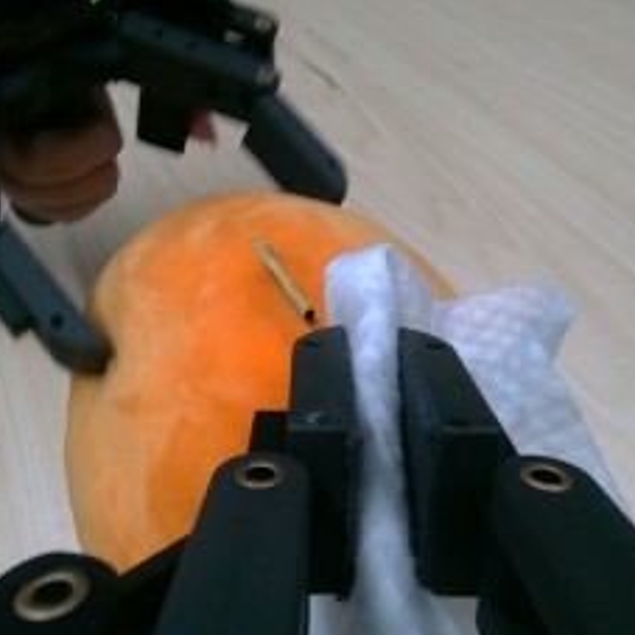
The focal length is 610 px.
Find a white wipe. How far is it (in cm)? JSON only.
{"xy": [401, 628], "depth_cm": 7.4}
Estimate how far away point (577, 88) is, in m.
0.362
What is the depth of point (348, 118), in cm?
36.3
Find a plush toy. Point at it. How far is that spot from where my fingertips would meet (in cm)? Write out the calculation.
Where the fingertips would meet: at (355, 368), depth ≈ 11.2 cm
Plush toy: at (197, 311), depth ≈ 12.2 cm
Forward = object depth − fingertip depth = 12.2 − 11.2 = 1.0 cm
Right of the fingertips ≈ -3.1 cm
Down from the fingertips ≈ -1.1 cm
Total distance = √(forward² + right² + down²) = √(1.0² + (-3.1)² + (-1.1)²) = 3.4 cm
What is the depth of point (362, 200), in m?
0.313
